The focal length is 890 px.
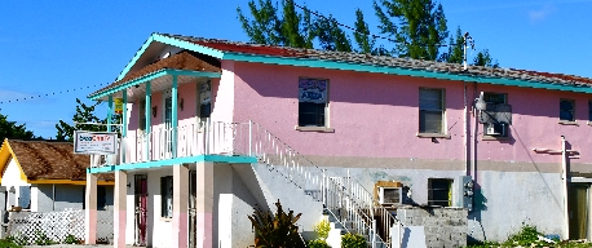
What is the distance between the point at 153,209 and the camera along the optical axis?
26972 millimetres

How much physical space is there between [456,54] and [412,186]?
79.0ft

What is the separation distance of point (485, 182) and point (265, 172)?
281 inches

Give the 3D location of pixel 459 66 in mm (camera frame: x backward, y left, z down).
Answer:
(-26856, -4833, -1711)

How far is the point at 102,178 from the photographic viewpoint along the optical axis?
31.5 m

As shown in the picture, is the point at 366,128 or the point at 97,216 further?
the point at 97,216

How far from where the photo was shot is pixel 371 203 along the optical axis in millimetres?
22789

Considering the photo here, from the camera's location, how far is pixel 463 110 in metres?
25.4

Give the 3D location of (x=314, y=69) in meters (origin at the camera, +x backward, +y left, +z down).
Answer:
(-22.98, -0.48, -1.42)

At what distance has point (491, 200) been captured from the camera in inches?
1003

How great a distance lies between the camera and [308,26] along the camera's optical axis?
4844 cm

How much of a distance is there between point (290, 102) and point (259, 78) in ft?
3.45

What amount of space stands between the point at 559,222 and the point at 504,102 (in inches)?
155

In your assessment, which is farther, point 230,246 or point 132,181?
point 132,181

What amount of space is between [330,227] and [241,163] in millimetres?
2625

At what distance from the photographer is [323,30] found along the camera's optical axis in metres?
48.4

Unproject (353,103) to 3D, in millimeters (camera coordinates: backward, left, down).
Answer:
(-23470, -1497, -526)

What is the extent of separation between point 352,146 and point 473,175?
4.02 m

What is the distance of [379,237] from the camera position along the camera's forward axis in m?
21.3

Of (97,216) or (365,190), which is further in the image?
(97,216)

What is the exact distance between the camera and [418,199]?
2427 cm
